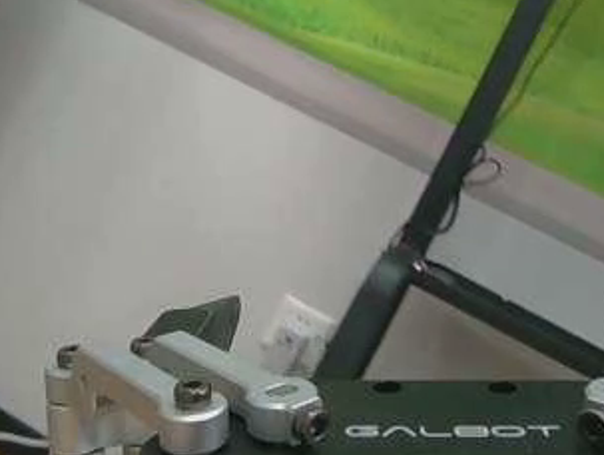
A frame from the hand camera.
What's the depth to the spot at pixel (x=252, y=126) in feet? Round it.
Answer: Looks like 4 ft.
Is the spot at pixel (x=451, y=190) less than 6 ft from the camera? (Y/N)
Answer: Y
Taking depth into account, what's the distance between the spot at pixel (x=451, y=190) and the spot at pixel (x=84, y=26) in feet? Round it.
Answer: It comes to 2 ft.
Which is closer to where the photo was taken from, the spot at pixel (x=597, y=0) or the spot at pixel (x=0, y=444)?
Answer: The spot at pixel (x=597, y=0), it seems.
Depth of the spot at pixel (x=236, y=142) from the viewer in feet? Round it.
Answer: Approximately 4 ft.
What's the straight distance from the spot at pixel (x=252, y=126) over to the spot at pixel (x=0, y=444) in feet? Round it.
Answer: That's roughly 2 ft.
